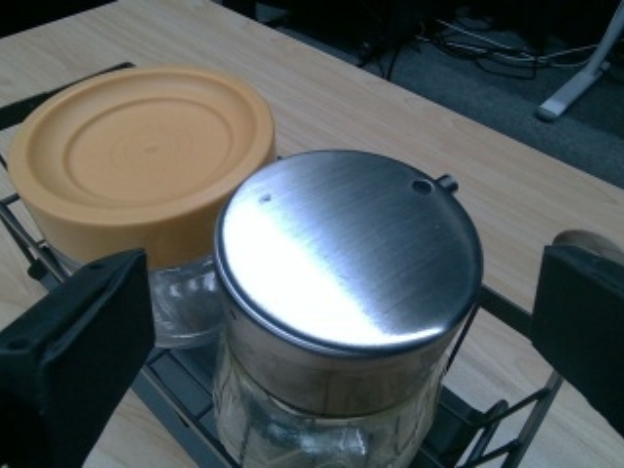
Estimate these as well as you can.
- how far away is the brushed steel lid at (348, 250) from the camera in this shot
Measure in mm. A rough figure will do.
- Depth: 78 mm.
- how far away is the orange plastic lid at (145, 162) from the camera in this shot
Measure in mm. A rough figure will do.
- Depth: 128 mm.
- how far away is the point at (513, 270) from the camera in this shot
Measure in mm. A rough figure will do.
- Depth: 271 mm.
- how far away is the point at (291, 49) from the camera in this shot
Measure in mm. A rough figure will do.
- Depth: 439 mm.
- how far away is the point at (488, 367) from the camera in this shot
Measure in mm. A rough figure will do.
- Depth: 228 mm.
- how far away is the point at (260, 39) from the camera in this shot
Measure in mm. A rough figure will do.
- Depth: 448 mm.
